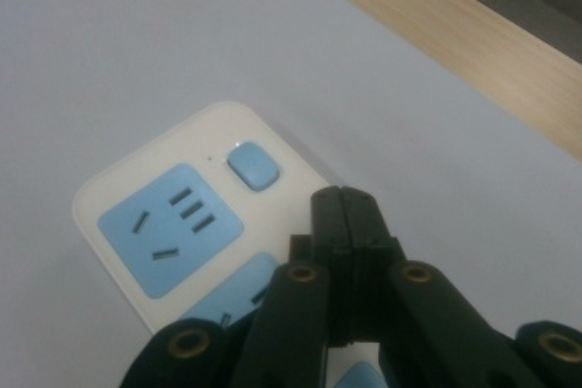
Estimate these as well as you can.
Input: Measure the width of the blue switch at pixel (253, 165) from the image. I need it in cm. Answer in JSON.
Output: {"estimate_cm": 1.2}
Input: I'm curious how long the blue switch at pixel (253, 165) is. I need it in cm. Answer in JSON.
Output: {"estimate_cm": 1.9}
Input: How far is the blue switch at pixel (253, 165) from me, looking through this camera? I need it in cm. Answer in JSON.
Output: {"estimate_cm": 12.2}
